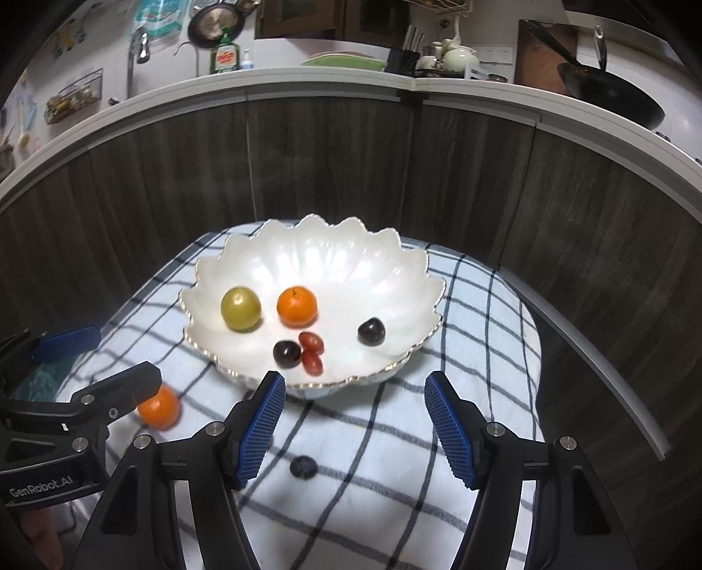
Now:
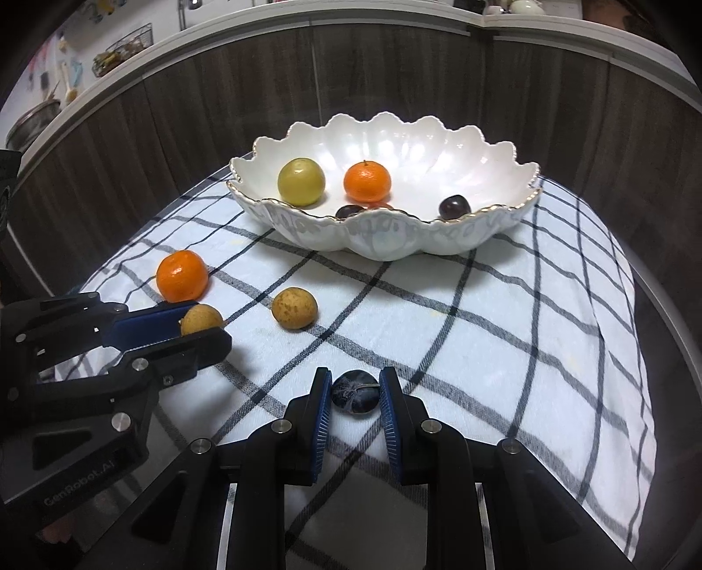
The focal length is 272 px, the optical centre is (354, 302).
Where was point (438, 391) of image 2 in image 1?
[363, 485]
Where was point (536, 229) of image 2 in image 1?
[446, 327]
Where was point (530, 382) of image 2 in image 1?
[431, 471]
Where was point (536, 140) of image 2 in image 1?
[458, 206]
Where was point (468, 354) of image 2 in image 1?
[383, 457]
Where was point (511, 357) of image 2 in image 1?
[416, 455]
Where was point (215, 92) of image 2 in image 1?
[154, 171]
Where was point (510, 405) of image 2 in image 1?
[416, 489]
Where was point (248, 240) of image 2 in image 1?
[203, 363]
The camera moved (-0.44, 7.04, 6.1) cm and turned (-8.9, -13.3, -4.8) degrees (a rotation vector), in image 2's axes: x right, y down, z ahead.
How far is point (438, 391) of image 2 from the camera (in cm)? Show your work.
Match in image 1: (363, 485)
Lens distortion: too large to triangulate
Depth ≈ 13.2 cm
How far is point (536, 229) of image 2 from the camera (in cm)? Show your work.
Match in image 1: (446, 327)
Lens distortion: too large to triangulate
Depth ≈ 22.1 cm
